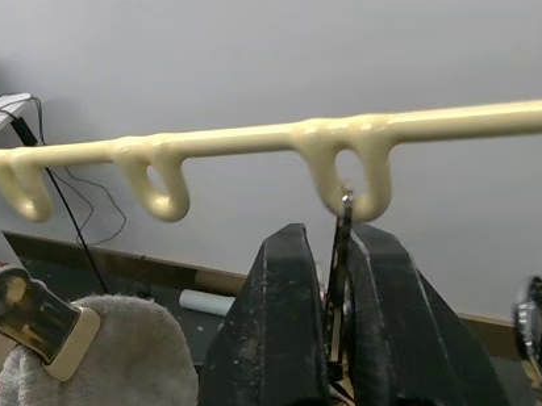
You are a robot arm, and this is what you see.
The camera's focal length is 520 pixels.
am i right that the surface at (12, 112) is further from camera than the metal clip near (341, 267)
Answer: yes
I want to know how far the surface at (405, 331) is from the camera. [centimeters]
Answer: Close to 6.8 centimeters.
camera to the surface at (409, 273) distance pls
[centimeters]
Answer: Looks like 7.8 centimeters.
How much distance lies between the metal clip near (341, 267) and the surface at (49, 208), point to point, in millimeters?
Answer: My estimate is 63 millimeters.
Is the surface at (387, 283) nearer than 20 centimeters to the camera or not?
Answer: yes
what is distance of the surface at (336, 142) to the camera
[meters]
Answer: Roughly 0.085 meters from the viewpoint.
